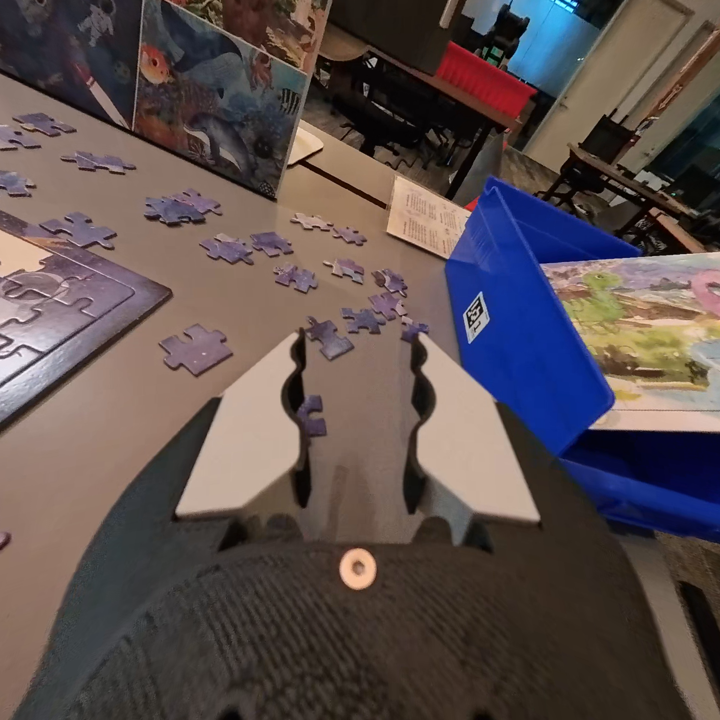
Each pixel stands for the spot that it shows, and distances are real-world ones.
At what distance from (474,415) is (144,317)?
200 mm

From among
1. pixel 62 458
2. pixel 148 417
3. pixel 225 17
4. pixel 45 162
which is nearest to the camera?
pixel 62 458

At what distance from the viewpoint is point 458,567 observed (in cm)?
5.0

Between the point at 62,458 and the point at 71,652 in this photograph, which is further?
the point at 62,458

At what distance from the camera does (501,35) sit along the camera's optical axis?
1.494 meters

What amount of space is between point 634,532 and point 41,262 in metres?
0.442

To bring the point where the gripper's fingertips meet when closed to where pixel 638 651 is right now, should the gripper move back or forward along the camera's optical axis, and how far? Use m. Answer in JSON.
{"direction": "back", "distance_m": 0.108}

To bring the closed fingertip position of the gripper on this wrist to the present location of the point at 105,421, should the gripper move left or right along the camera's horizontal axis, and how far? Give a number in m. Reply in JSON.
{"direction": "left", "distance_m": 0.124}

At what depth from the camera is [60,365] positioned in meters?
0.154

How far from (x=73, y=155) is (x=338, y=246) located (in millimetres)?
234

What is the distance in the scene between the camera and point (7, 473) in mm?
123

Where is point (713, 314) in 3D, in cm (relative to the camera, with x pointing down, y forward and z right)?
(-4.0, 26.2, 30.7)

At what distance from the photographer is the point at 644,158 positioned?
473.5 centimetres

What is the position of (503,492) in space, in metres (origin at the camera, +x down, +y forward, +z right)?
(0.029, 0.066, 0.031)

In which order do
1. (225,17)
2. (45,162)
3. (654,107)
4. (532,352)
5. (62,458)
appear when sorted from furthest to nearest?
1. (654,107)
2. (225,17)
3. (45,162)
4. (532,352)
5. (62,458)

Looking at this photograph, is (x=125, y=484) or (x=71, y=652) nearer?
(x=71, y=652)

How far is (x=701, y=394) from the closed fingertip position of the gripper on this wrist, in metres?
0.257

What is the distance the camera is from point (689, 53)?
416.4 centimetres

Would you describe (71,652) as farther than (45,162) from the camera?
No

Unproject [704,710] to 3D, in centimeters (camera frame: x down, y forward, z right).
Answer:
(19.1, 16.5, 18.8)

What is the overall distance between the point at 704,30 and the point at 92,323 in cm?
752.6

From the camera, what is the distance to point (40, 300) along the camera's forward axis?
0.171 metres

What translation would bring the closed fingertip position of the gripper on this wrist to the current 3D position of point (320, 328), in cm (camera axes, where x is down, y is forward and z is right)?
(-1.0, 8.3, -3.1)

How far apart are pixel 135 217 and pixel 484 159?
2.055 meters

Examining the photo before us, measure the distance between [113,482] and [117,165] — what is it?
28.3 cm

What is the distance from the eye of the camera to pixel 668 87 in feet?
13.278

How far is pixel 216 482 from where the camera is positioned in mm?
68
